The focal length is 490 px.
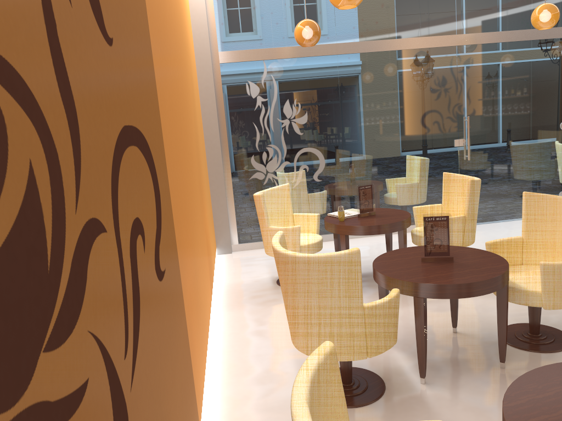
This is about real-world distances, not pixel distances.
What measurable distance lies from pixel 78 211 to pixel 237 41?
5681 mm

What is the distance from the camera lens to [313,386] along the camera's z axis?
1371 millimetres

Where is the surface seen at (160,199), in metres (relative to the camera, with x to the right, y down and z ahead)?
(-0.51, -0.05, 2.07)

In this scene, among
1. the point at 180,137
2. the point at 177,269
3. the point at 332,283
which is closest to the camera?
the point at 177,269

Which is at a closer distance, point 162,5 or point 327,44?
point 162,5

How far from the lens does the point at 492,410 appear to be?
275 cm

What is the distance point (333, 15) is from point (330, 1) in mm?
2844

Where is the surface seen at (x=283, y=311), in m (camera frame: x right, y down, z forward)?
(0.02, 0.92, 4.44)

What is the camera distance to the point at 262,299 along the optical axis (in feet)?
15.7

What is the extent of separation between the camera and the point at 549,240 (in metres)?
3.65

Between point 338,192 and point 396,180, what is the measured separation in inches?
32.6

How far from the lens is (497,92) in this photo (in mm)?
6707

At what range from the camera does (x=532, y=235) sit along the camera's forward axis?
3.71 meters

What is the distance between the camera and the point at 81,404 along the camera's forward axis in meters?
0.88

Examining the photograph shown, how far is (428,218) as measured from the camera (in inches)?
128

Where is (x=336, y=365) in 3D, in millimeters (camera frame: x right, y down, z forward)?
(172, 478, 1500)

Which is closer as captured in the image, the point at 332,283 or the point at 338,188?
the point at 332,283

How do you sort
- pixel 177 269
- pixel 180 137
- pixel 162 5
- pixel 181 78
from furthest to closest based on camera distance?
pixel 181 78
pixel 180 137
pixel 162 5
pixel 177 269

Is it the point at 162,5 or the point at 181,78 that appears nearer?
the point at 162,5

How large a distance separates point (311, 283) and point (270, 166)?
159 inches

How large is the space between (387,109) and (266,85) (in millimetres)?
1672

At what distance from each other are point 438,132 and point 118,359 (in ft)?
20.6

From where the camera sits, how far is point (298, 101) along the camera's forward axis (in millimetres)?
6437
